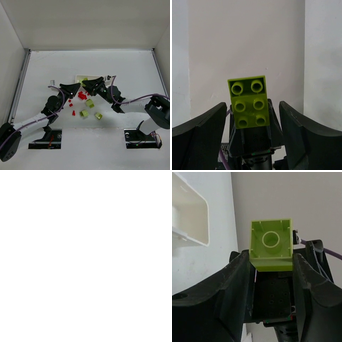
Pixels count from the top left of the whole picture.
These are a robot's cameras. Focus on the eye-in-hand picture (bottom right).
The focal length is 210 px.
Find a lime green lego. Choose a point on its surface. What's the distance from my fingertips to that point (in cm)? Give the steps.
Where the fingertips would meet: at (273, 257), depth ≈ 14.9 cm
Lime green lego: at (271, 239), depth ≈ 16.3 cm
Ahead = object depth - fingertip depth = 16.3 - 14.9 = 1.4 cm
Right of the fingertips ≈ -0.3 cm
Down from the fingertips ≈ -1.2 cm
Total distance = √(ahead² + right² + down²) = √(1.4² + (-0.3)² + (-1.2)²) = 1.9 cm
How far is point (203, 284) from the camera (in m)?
0.088
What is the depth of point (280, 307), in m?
0.216
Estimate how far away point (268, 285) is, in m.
0.242
